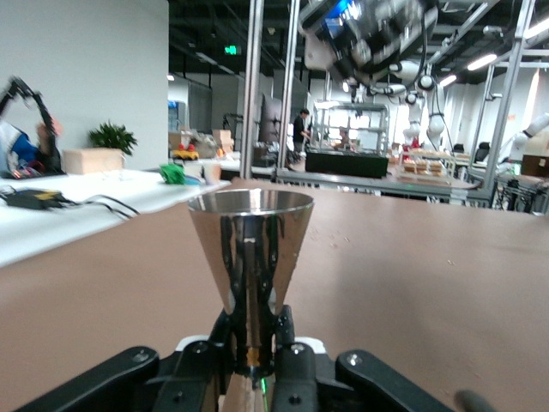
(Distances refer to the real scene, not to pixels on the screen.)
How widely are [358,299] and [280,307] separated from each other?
1.191 ft

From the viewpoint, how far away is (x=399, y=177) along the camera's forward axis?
2.084 meters

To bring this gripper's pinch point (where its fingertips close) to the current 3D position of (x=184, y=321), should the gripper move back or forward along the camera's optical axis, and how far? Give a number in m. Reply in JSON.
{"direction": "forward", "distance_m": 0.209}

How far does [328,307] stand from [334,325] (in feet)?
0.134

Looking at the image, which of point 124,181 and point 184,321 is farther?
point 124,181

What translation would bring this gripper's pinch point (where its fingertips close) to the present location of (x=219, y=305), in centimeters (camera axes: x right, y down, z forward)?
(-6.2, 5.7, 24.9)

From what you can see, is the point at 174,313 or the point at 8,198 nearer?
the point at 174,313

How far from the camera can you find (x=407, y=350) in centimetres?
35.3

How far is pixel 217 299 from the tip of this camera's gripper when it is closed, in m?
0.277

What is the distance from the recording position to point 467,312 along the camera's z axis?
44.7 cm

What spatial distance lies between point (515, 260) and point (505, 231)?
0.953 feet

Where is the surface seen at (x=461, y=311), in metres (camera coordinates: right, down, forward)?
(0.250, 0.138, 0.448)

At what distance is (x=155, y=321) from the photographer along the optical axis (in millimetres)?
369

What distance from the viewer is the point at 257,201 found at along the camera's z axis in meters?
0.141

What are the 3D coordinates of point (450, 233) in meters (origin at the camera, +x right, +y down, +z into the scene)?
(0.442, 0.061, 0.842)

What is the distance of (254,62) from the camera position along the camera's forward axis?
4.259 ft

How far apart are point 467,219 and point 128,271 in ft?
3.227

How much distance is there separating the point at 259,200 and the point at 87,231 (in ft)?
2.107

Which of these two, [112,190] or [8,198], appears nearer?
[8,198]

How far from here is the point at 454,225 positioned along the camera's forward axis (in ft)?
3.086

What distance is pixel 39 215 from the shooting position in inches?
28.91

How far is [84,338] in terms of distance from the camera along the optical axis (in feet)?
1.079

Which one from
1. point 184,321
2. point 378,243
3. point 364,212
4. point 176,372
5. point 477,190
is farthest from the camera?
point 477,190

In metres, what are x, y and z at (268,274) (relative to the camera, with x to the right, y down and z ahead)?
(-0.003, 0.021, 0.111)

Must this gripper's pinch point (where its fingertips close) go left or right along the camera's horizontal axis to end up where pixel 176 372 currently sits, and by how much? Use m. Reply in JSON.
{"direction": "left", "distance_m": 0.020}

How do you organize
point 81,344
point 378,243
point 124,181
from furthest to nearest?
point 124,181
point 378,243
point 81,344

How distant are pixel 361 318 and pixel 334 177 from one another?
153.9 centimetres
